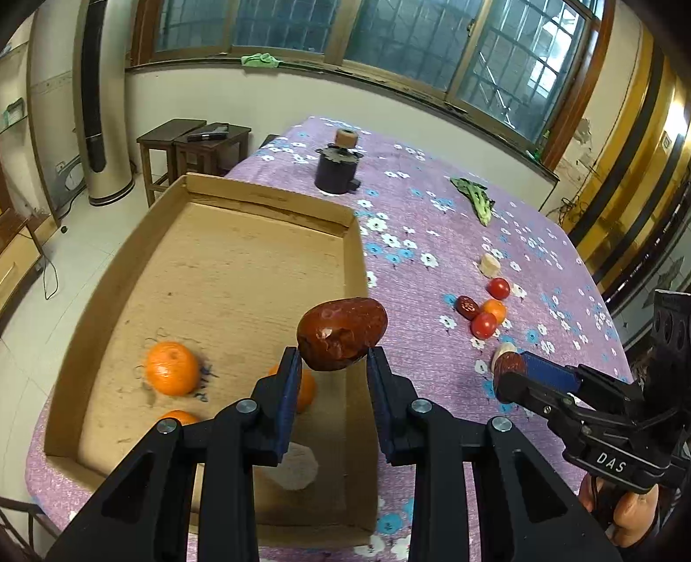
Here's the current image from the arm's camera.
Prompt: The surface at 256,425 is how far from the camera? Measure in m. Leave out the unit.
Response: 0.07

Prompt: Taking depth into account, what's the distance between the surface at 256,425 and the red date at 342,333? Measure in m. Leave out the unit.
Response: 0.05

Prompt: How far does the surface at 281,197 sit from the surface at 150,329? Measure in m. Leave out the unit.
Response: 0.19

Prompt: depth from camera for the surface at 178,233
Measure in m. Leave out the unit.
Response: 0.23

Prompt: At what distance from the camera does the surface at 309,262 appear? Measure in m. Leave out the unit.
Response: 0.27

